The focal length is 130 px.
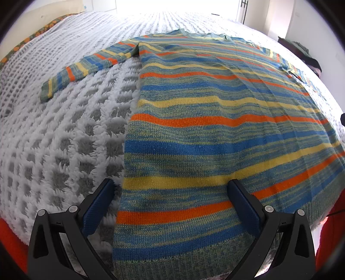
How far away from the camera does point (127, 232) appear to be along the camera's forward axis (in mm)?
76

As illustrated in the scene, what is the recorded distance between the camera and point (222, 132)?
0.125 m

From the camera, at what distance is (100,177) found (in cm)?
11.1

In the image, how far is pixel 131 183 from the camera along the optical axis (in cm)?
9.6

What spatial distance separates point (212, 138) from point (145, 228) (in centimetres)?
9.7

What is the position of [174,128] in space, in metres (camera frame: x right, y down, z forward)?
(0.003, -0.013, 0.124)

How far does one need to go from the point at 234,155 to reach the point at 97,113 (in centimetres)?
16.6

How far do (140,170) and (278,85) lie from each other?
0.305 m

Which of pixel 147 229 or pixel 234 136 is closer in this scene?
pixel 147 229

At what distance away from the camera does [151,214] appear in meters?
0.088

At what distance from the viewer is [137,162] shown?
101 mm

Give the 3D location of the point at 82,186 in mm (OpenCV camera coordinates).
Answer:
(-89, 43, 106)

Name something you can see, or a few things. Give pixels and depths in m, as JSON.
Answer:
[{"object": "striped sweater", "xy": [215, 129], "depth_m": 0.126}]

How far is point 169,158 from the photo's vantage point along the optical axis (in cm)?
10.6

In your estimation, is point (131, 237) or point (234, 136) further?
point (234, 136)

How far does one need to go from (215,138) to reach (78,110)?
183 mm

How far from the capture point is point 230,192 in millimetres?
99

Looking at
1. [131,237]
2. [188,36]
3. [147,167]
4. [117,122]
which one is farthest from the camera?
[188,36]
